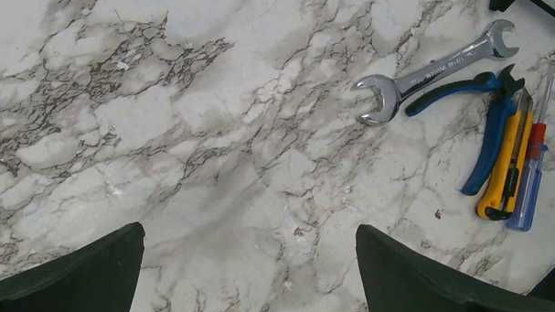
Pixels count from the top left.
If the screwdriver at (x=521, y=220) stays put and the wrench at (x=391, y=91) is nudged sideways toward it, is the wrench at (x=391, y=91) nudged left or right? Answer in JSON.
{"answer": "right"}
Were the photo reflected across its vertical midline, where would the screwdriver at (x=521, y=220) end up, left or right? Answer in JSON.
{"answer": "left"}
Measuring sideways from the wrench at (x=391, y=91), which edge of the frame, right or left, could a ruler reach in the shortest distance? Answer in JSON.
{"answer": "right"}
